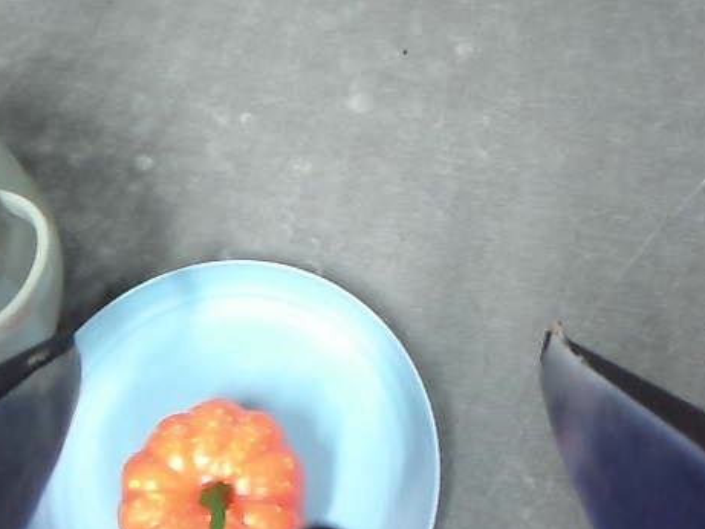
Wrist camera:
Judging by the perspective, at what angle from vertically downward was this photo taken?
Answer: 27°.
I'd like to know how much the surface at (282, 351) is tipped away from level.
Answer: 8°.
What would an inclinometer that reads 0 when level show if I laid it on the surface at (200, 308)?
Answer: 34°.
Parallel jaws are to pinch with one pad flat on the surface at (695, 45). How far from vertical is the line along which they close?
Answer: 0°.
